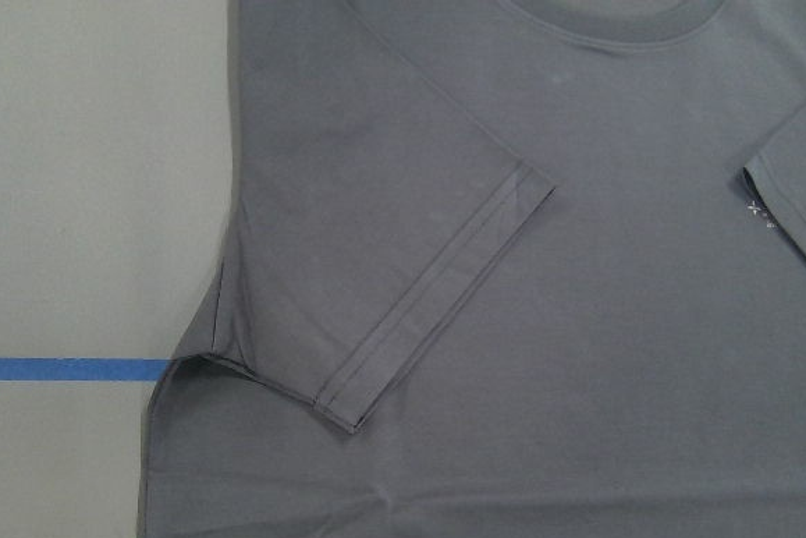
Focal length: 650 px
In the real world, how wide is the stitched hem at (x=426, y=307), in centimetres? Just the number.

2.5

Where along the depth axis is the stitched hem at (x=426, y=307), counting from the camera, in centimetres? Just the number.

32.4

